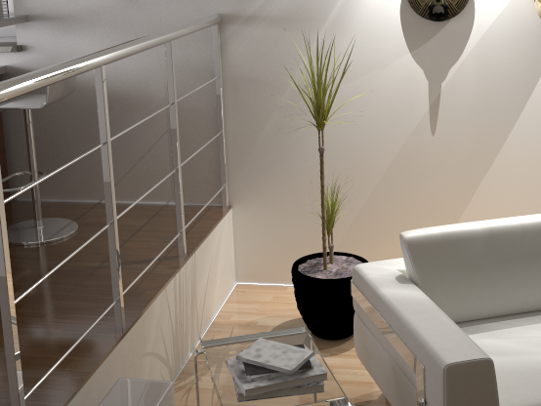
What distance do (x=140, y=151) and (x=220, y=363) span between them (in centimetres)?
191

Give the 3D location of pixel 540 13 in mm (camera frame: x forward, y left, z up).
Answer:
(4002, -1290, 905)

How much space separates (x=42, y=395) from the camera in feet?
9.32

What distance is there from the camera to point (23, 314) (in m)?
3.45

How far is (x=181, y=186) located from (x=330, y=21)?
118cm

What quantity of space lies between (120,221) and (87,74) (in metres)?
0.83

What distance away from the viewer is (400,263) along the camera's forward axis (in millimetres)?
3437

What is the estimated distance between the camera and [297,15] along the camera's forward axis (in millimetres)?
4317

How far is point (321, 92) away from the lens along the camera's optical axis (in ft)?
13.0

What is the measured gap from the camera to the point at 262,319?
438 centimetres

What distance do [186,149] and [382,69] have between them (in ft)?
3.80

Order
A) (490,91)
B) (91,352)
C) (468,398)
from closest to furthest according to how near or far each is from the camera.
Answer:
(468,398) < (91,352) < (490,91)

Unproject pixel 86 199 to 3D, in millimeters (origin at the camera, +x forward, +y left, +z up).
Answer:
(4886, 1044, 24)

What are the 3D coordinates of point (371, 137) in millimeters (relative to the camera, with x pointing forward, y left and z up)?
(4429, -525, 344)

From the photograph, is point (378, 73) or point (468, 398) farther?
point (378, 73)

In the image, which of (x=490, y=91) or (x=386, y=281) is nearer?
(x=386, y=281)

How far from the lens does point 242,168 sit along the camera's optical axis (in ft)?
15.2

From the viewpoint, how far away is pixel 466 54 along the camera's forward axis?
13.8 feet

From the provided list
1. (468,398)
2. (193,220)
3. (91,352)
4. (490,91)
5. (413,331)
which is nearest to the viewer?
(468,398)

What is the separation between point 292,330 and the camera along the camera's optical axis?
3.33 m

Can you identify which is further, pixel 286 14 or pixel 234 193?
pixel 234 193

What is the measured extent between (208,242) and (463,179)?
1.34 meters

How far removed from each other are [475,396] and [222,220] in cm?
209
